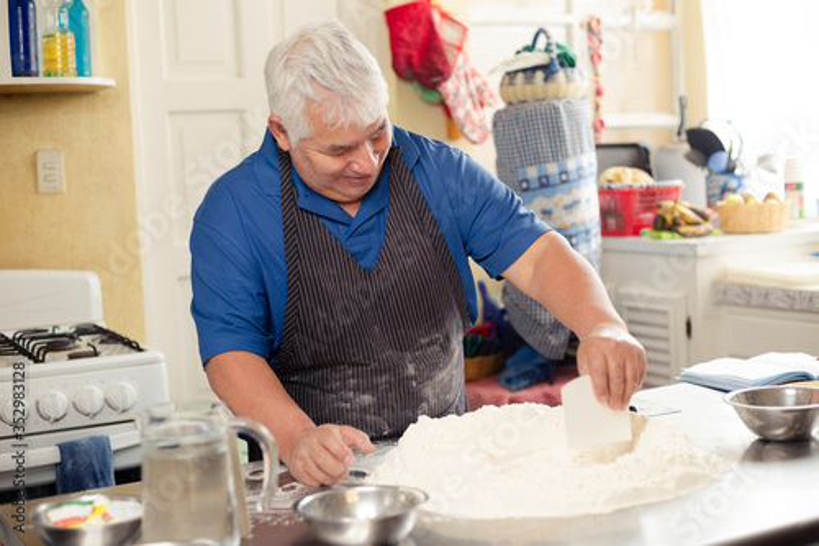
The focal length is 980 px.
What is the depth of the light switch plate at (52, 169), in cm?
318.0
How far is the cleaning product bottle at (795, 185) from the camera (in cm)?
402.7
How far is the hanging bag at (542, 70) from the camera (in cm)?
357.2
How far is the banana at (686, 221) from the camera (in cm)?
369.5
